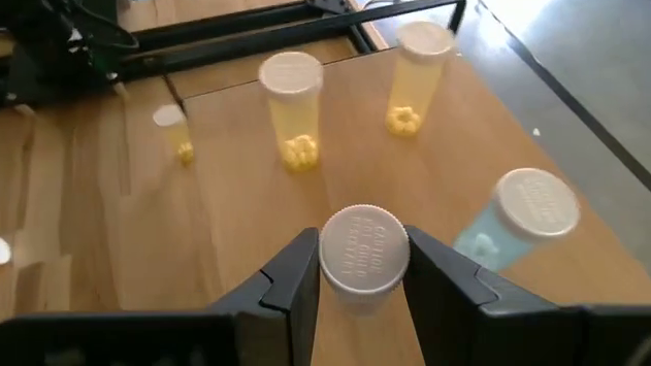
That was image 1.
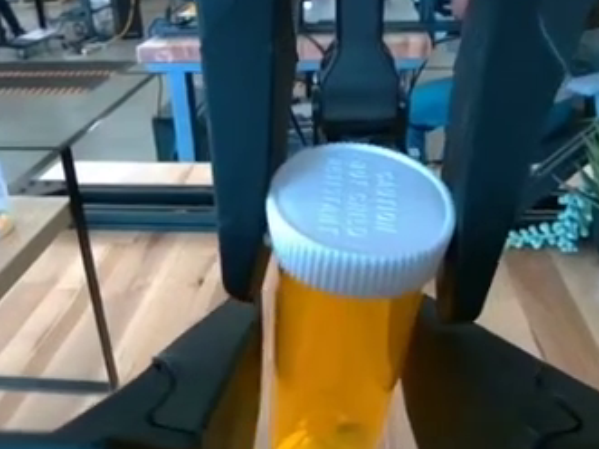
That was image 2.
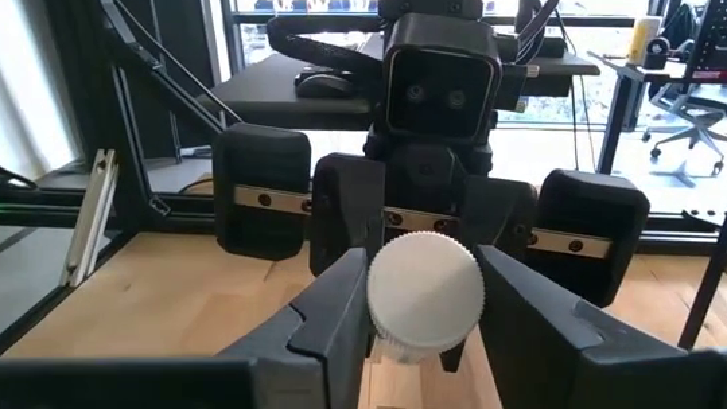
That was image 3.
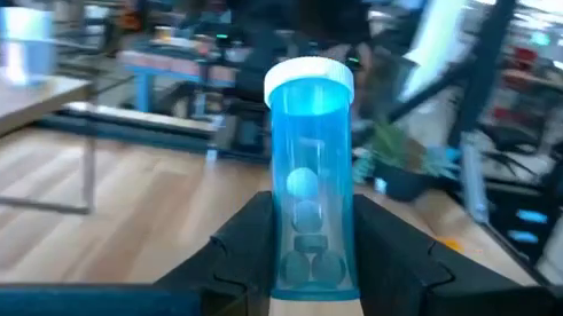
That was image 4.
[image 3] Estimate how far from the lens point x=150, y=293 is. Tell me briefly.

44.0 centimeters from the camera.

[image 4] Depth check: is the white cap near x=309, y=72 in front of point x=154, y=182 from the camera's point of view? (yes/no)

yes

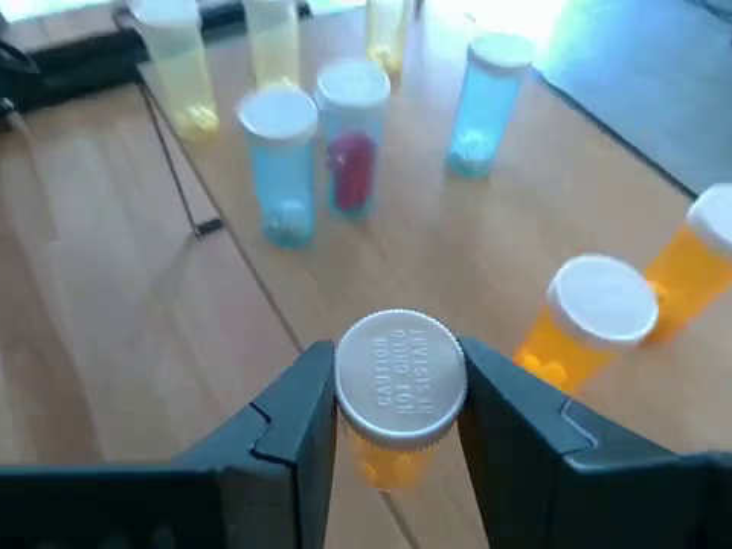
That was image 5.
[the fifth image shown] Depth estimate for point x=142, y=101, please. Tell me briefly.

Depth: 48.0 centimeters.

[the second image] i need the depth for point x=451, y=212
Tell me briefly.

About 9.0 centimeters.

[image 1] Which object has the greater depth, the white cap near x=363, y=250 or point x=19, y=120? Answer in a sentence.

That's point x=19, y=120.

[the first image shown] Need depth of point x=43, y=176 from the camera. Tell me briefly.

Around 35.2 centimeters.

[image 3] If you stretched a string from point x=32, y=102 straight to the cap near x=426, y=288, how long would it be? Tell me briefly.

Close to 342.2 centimeters.

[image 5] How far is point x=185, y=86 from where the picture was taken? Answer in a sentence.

It's roughly 22.8 centimeters from the lens.

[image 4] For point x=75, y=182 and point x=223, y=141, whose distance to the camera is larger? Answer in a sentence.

That's point x=223, y=141.

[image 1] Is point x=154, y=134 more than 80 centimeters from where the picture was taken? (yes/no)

no

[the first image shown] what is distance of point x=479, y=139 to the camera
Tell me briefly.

Around 19.7 centimeters.

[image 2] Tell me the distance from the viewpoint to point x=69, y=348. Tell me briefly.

44.7 centimeters or so.

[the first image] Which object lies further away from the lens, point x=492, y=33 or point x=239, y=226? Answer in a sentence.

Point x=492, y=33 is the farther one.

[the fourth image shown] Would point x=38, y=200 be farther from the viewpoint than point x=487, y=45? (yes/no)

no

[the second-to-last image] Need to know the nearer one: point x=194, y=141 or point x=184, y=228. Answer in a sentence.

It's point x=184, y=228.

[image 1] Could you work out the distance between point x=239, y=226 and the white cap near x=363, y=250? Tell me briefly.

~9.8 centimeters

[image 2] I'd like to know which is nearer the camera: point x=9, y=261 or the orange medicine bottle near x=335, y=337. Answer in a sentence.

The nearer one is the orange medicine bottle near x=335, y=337.

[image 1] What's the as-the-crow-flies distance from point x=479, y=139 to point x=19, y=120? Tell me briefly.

Estimated: 49.2 centimeters.

